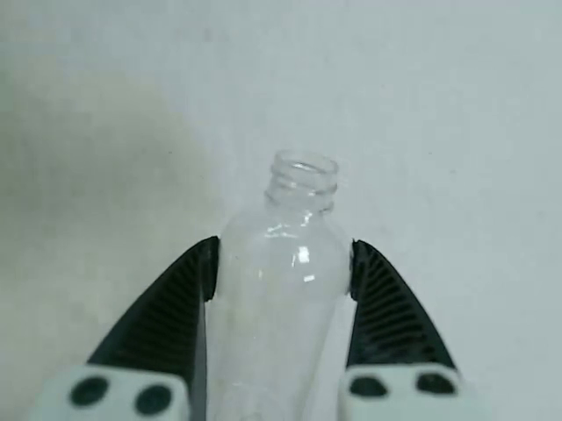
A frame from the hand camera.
Question: What's the depth of the spot at pixel column 71, row 226 in this frame?
A: 6.2 cm B: 11.4 cm C: 3.4 cm D: 20.7 cm
Answer: D

Question: Straight-line distance, the spot at pixel column 128, row 286 to the spot at pixel column 59, row 322?
A: 6.4 cm B: 3.9 cm
Answer: B

Question: What's the camera depth reading for the spot at pixel column 128, row 286?
A: 10.4 cm B: 15.0 cm C: 21.5 cm
Answer: C

Question: what depth is the spot at pixel column 190, row 226 at
A: 21.8 cm B: 39.4 cm
Answer: A

